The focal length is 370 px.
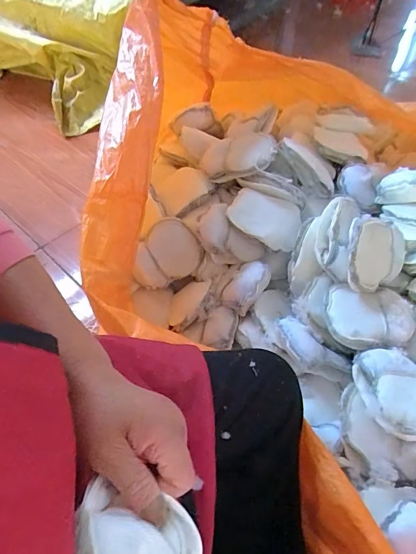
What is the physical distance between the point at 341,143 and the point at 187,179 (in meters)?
0.479

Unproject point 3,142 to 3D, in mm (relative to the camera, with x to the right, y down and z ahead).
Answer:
(-780, -516, 1410)

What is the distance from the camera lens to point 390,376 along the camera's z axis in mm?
619

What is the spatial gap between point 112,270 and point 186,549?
498mm

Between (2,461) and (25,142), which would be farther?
(25,142)

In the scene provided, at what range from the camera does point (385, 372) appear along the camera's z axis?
62.4 cm

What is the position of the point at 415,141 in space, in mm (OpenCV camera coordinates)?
(584, -381, 1037)

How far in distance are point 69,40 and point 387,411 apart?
5.335 ft

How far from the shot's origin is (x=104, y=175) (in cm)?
67.1

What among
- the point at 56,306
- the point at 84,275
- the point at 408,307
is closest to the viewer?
the point at 56,306

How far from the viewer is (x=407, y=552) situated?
49.5cm

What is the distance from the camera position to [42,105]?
149.9 cm

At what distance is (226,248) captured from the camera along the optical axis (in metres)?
0.833

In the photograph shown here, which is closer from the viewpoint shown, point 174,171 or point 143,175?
point 143,175

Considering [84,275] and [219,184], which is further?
[219,184]

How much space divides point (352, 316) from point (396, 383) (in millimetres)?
148

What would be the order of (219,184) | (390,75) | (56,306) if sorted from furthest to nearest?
(390,75) > (219,184) > (56,306)

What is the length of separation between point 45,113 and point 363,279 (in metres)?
1.377

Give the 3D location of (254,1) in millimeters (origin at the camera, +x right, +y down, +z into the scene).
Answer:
(247, -1476, 1969)

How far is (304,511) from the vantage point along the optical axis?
542 mm

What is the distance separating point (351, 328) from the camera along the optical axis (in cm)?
70.3

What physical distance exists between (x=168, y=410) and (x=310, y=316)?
0.502 m

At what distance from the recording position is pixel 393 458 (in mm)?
579
